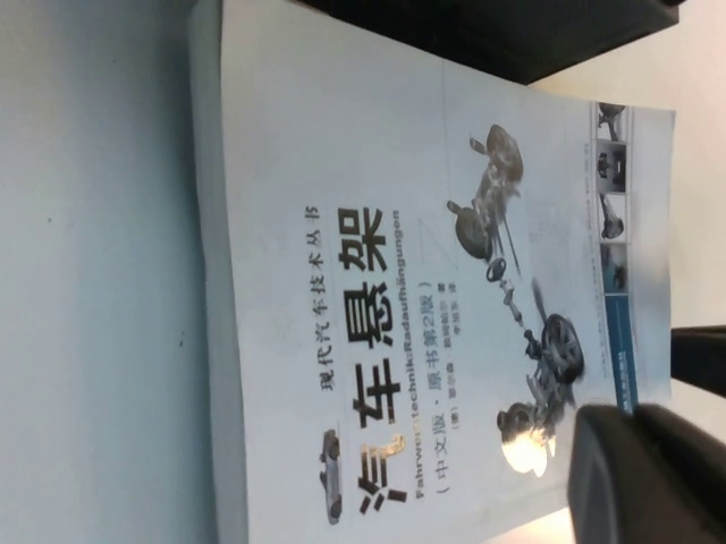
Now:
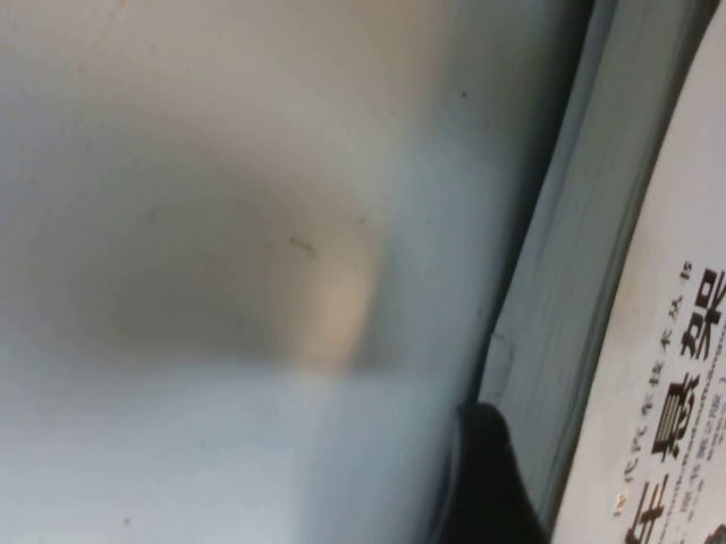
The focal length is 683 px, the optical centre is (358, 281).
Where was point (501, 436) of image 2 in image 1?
on the gripper
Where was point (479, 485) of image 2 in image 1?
on the gripper
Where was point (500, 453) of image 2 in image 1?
on the gripper
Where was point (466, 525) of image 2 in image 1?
on the gripper
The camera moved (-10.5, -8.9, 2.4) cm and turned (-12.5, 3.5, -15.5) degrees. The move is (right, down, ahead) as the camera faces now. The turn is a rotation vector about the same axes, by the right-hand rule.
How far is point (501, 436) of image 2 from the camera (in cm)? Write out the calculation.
Same point in image 1: it moves with the camera, so can't triangulate
Depth ≈ 9.8 cm
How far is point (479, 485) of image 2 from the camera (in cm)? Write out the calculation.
Same point in image 1: it moves with the camera, so can't triangulate
Depth ≈ 8.4 cm
